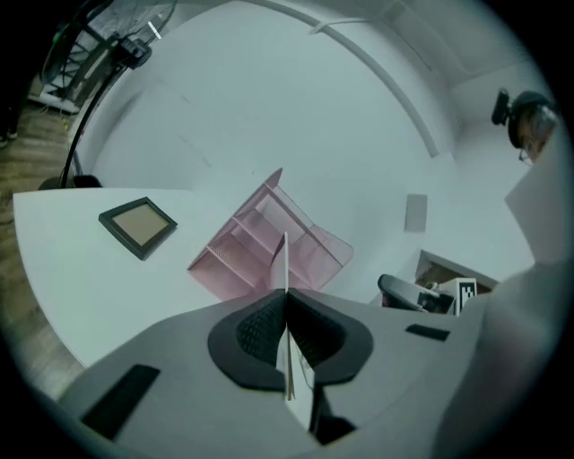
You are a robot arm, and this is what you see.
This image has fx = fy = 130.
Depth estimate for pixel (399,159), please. In camera coordinates, pixel (399,159) has a depth of 61.4 cm.
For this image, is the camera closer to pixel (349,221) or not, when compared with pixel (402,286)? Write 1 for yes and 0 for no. 0
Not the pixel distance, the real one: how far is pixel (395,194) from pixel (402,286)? The vector from pixel (395,194) to pixel (402,286) has a length of 73.1 cm.
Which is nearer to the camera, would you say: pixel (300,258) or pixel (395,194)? From the camera's viewpoint, the closer of pixel (300,258) and pixel (395,194) is pixel (300,258).
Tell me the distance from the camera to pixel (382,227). The camera depth at pixel (382,227) is 67.4 cm.
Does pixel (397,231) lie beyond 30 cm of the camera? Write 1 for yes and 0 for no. 1
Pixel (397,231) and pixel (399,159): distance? The Euclidean distance from pixel (397,231) to pixel (399,159) measures 44.3 cm.
